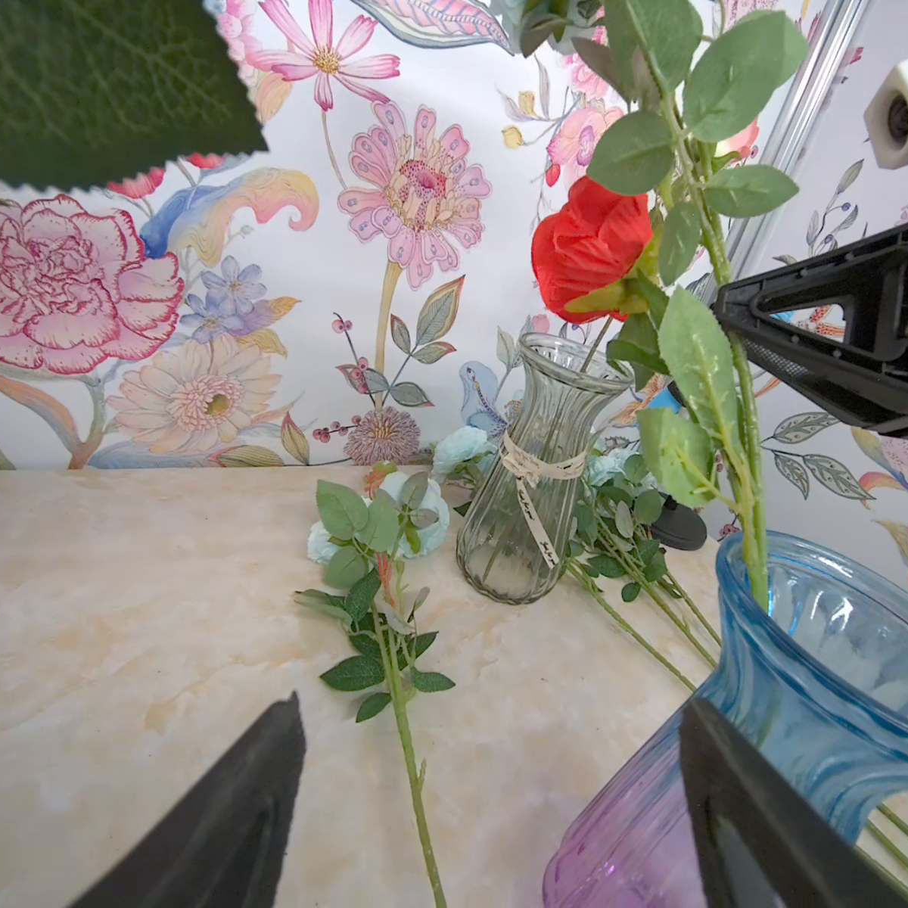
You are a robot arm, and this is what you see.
Question: Tapping the green flower stem at (x=583, y=578) on its right side as the camera sees it: will that move the green flower stem at (x=583, y=578) away from the vase at (x=871, y=701)?
Answer: yes

Question: Suppose the red rose at (x=588, y=244) stays put and the vase at (x=871, y=701) is blown away from it. Would the vase at (x=871, y=701) drift to the right in the photo?
Answer: yes

Question: Pulled directly away from the camera, would the red rose at (x=588, y=244) lead the way ahead of the green flower stem at (x=583, y=578)?
Answer: no

Question: In a camera frame with z pointing forward, is the z-offset from the green flower stem at (x=583, y=578) to the red rose at (x=588, y=244) negative or positive?
Answer: negative

